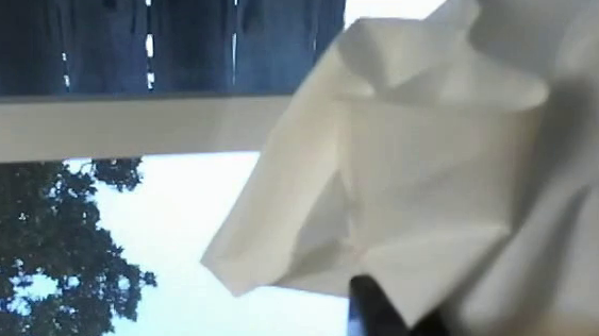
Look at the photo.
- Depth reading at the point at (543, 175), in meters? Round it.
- 0.15 m
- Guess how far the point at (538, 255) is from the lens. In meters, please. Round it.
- 0.15 m
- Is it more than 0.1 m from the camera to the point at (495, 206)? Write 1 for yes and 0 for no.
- 1
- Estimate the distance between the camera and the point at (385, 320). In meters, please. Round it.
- 0.14 m
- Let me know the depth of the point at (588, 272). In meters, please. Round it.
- 0.16 m
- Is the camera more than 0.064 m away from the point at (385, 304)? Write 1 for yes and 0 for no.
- 1
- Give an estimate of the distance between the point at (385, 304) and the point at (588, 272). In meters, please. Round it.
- 0.04 m
